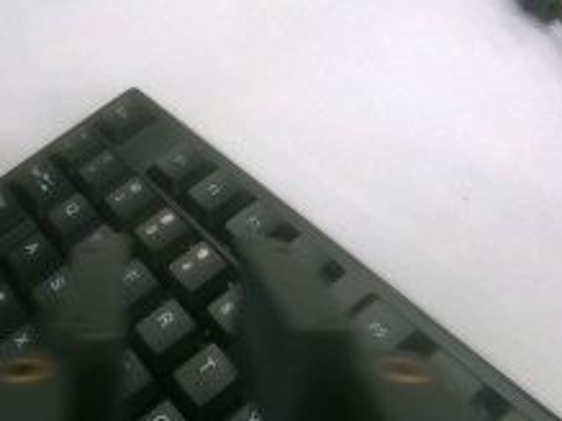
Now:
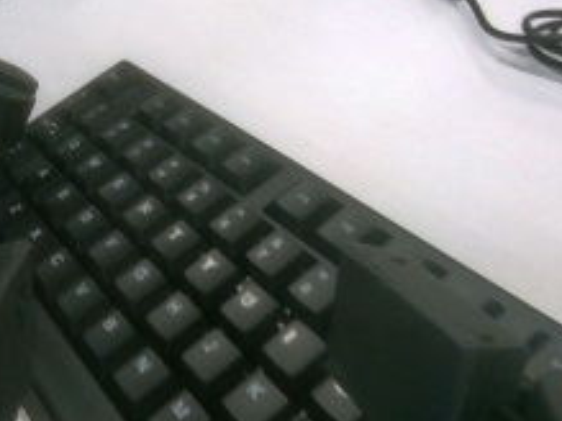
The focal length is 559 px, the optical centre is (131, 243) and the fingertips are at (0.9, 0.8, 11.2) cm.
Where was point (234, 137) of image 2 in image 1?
[279, 218]
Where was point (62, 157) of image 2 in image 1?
[56, 227]
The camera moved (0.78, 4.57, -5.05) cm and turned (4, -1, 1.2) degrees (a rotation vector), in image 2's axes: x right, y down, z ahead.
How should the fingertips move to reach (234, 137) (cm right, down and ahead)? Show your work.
Same point in image 1: (279, 218)
Lens distortion: small
Corrected for the turn = (279, 218) rotated by (-4, 1, -1.2) degrees = (289, 254)
Shift in y = 254 - 137 = 117 px
Pixels from centre = 254 - 243 = 11 px
Depth = (focal length * move down - pixels from centre * move ahead) / shift = (559 * 4.57 - 11 * (-5.05)) / 117 = (2554.63 - (-55.55)) / 117 = 2610.18 / 117 = 22.3 cm
Right of the camera = (x - centre x) * depth / focal length = (234 - 131) * 22.3 / 559 = 4.1 cm
Down from the camera = (y - centre y) * depth / focal length = (137 - 243) * 22.3 / 559 = -4.2 cm
From the fingertips = (right, down, depth) - fingertips = (4.1, -4.2, 22.3) - (0.9, 0.8, 11.2) = (3.2, -5.0, 11.1) cm
Is that point where the fingertips would close? no
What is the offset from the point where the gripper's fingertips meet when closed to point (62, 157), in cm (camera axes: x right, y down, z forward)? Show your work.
Same point in image 1: (56, 227)
Lens distortion: small
Corrected for the turn = (56, 227) rotated by (-4, 1, -1.2) degrees = (66, 268)
Shift in y = 268 - 157 = 111 px
Pixels from centre = 268 - 243 = 25 px
Depth = (focal length * move down - pixels from centre * move ahead) / shift = (559 * 4.57 - 25 * (-5.05)) / 111 = (2554.63 - (-126.25)) / 111 = 2680.88 / 111 = 24.2 cm
Right of the camera = (x - centre x) * depth / focal length = (62 - 131) * 24.2 / 559 = -3.0 cm
Down from the camera = (y - centre y) * depth / focal length = (157 - 243) * 24.2 / 559 = -3.7 cm
From the fingertips = (right, down, depth) - fingertips = (-3.0, -3.7, 24.2) - (0.9, 0.8, 11.2) = (-3.9, -4.5, 13.0) cm
Is that point where the fingertips would close? no
